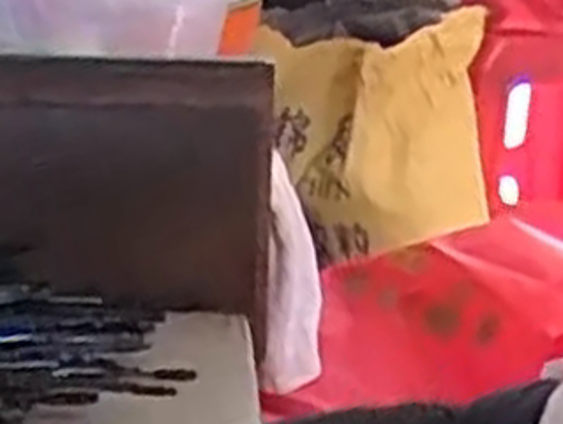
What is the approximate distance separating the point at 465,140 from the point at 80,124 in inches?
45.77

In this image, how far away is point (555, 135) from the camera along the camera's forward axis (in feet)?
9.537

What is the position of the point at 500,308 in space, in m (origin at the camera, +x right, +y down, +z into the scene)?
(0.140, 0.061, 0.855)

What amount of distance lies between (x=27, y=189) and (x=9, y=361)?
0.339ft

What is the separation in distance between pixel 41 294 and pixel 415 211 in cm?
112.8

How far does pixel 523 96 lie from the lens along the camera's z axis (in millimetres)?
2816

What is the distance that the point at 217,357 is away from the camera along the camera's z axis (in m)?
0.553

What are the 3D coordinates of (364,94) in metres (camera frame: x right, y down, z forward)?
(0.103, -0.147, 1.617)

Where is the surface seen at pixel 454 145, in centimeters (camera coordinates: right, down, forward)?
(22.1, -8.6, 168.2)

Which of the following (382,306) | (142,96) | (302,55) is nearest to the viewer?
(142,96)

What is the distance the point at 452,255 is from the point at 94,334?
0.463 m

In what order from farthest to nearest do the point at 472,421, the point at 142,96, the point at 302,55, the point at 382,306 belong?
the point at 302,55 → the point at 382,306 → the point at 142,96 → the point at 472,421

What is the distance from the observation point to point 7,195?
0.585 meters

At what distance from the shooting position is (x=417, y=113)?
65.39 inches

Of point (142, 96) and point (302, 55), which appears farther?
point (302, 55)

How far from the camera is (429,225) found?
1661 mm

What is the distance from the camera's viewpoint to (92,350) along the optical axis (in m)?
0.535

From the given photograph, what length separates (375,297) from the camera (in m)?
1.003

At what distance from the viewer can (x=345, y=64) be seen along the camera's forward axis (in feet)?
5.379

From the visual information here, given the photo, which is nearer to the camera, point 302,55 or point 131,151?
point 131,151

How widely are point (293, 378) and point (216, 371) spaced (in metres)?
0.271

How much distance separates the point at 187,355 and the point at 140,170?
98 mm
